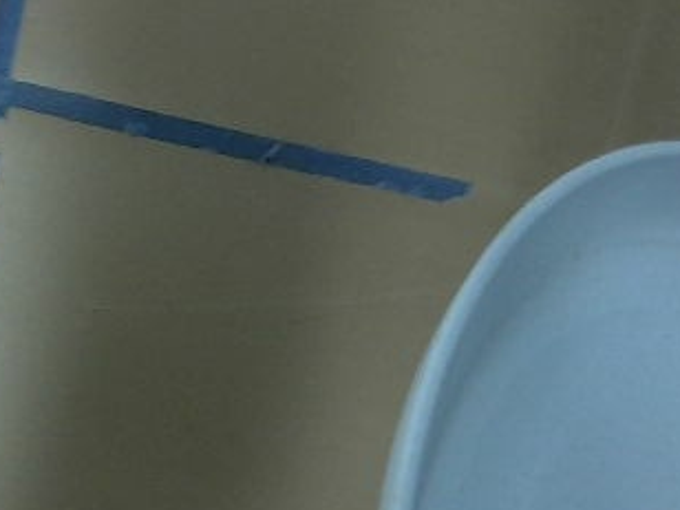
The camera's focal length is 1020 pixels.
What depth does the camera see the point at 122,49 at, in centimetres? 37 centimetres.
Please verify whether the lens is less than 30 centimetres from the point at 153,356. No.
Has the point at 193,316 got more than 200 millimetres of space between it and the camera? Yes.
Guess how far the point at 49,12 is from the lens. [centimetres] 36 centimetres.
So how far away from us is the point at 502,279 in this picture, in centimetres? 21 centimetres.
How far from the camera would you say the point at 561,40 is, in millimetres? 400 millimetres.
